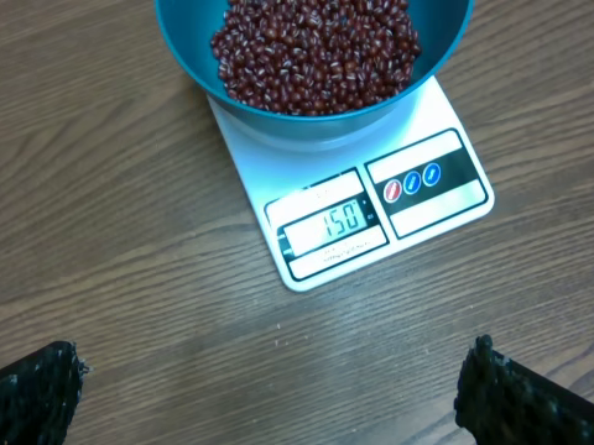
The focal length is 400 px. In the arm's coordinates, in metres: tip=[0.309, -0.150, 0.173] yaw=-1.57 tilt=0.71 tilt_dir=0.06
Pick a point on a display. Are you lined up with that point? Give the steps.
Display: at (337, 221)
Going straight down, the gripper lands at: (288, 339)
Offset right in the image ≈ 0.033 m
Offset up in the image ≈ 0.076 m
Image right, in the arm's axes = (cos(yaw), sin(yaw)) = (cos(-1.57), sin(-1.57)) = (0.001, -1.000)
Image up, in the arm's axes = (-sin(yaw), cos(yaw)) = (1.000, 0.001)
Move = offset right * image right + offset up * image up = 0.033 * (0.001, -1.000) + 0.076 * (1.000, 0.001) = (0.076, -0.033) m
Goal = tip + move = (0.309, -0.150) + (0.076, -0.033) = (0.385, -0.183) m
Length of the move = sqrt(0.076^2 + (-0.033)^2) = 0.083 m
Lined up (within 0.02 m)? 0.083 >= 0.02, so no
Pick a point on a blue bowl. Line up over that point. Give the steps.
Blue bowl: at (191, 17)
Going straight down, the gripper lands at: (288, 339)
Offset right in the image ≈ -0.057 m
Offset up in the image ≈ 0.190 m
Image right, in the arm's axes = (cos(yaw), sin(yaw)) = (cos(-1.57), sin(-1.57)) = (0.001, -1.000)
Image up, in the arm's axes = (-sin(yaw), cos(yaw)) = (1.000, 0.001)
Move = offset right * image right + offset up * image up = -0.057 * (0.001, -1.000) + 0.190 * (1.000, 0.001) = (0.190, 0.057) m
Goal = tip + move = (0.309, -0.150) + (0.190, 0.057) = (0.499, -0.093) m
Length of the move = sqrt(0.190^2 + 0.057^2) = 0.198 m
Lined up before moving (within 0.02 m)? 0.198 >= 0.02, so no
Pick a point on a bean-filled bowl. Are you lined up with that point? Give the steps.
Bean-filled bowl: at (306, 66)
Going straight down, the gripper lands at: (288, 339)
Offset right in the image ≈ 0.013 m
Offset up in the image ≈ 0.163 m
Image right, in the arm's axes = (cos(yaw), sin(yaw)) = (cos(-1.57), sin(-1.57)) = (0.001, -1.000)
Image up, in the arm's axes = (-sin(yaw), cos(yaw)) = (1.000, 0.001)
Move = offset right * image right + offset up * image up = 0.013 * (0.001, -1.000) + 0.163 * (1.000, 0.001) = (0.163, -0.013) m
Goal = tip + move = (0.309, -0.150) + (0.163, -0.013) = (0.472, -0.163) m
Length of the move = sqrt(0.163^2 + (-0.013)^2) = 0.164 m
Lined up (within 0.02 m)? 0.164 >= 0.02, so no
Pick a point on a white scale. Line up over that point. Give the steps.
White scale: at (355, 198)
Going straight down, the gripper lands at: (288, 339)
Offset right in the image ≈ 0.046 m
Offset up in the image ≈ 0.091 m
Image right, in the arm's axes = (cos(yaw), sin(yaw)) = (cos(-1.57), sin(-1.57)) = (0.001, -1.000)
Image up, in the arm's axes = (-sin(yaw), cos(yaw)) = (1.000, 0.001)
Move = offset right * image right + offset up * image up = 0.046 * (0.001, -1.000) + 0.091 * (1.000, 0.001) = (0.091, -0.046) m
Goal = tip + move = (0.309, -0.150) + (0.091, -0.046) = (0.400, -0.196) m
Length of the move = sqrt(0.091^2 + (-0.046)^2) = 0.102 m
Lined up before moving (within 0.02 m)? 0.102 >= 0.02, so no
